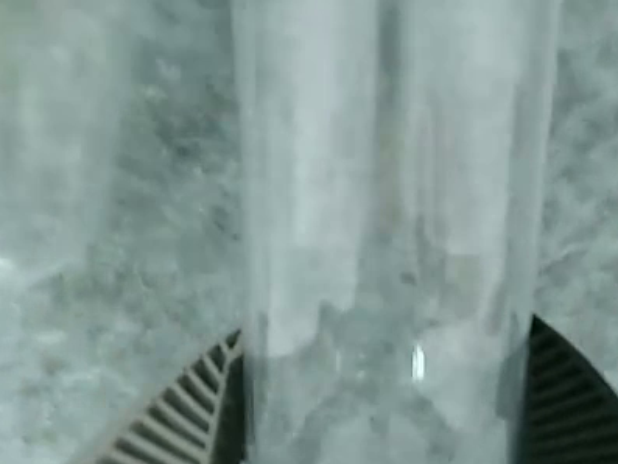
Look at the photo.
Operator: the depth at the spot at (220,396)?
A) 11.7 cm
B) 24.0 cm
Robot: A
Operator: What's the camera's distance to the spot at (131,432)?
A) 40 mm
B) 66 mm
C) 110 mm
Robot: C
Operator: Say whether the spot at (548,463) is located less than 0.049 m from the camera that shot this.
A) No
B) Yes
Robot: A
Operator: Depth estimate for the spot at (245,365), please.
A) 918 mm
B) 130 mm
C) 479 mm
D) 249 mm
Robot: B
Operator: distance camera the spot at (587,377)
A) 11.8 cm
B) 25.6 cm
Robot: A
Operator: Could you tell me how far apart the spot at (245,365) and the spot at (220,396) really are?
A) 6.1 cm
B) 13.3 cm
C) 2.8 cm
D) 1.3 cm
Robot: D
